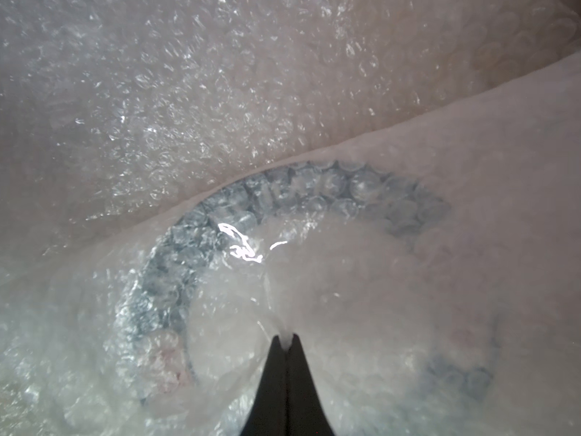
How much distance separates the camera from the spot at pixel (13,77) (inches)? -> approximately 5.0 in
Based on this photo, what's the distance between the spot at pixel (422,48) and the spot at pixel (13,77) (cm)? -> approximately 22.3 cm
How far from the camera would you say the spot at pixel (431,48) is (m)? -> approximately 0.129 m
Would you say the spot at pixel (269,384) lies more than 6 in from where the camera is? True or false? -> false
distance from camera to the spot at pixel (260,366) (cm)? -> approximately 7.7 cm
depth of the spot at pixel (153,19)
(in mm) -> approximately 124 mm
